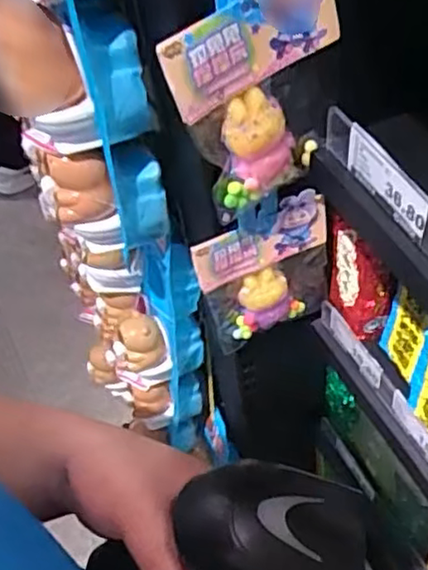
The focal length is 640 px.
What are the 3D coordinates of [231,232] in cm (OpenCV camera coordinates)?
(1.8, -4.1, 55.2)

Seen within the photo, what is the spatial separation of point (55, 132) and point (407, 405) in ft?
1.213

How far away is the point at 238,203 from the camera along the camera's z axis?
51.5 centimetres

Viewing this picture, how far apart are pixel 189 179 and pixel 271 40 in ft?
0.694

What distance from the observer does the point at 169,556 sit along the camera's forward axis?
0.314 meters

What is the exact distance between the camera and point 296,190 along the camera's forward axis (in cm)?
55.0

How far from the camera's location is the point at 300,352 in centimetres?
83.3

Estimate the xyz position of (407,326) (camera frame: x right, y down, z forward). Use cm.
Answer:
(17.9, 3.9, 56.7)

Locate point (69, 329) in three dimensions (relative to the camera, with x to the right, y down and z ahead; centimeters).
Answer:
(-38.9, 13.9, 188.4)

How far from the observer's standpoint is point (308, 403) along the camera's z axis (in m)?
0.866

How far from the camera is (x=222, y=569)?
0.299m

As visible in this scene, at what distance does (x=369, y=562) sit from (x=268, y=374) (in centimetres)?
35.9

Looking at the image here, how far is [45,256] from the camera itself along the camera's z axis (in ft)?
6.513

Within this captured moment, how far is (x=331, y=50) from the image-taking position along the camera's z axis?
0.478m

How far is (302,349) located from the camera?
32.74 inches

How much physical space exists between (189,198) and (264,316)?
0.448 feet

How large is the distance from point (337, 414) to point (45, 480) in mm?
511

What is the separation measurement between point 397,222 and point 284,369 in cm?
42.9
